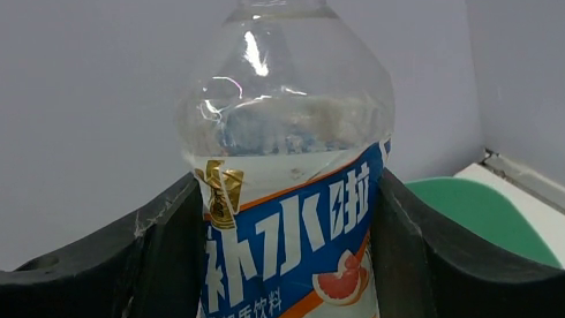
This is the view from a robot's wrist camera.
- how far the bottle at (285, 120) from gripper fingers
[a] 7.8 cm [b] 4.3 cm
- b
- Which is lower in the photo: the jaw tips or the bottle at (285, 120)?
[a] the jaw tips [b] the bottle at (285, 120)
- a
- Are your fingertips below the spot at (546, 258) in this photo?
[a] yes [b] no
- b
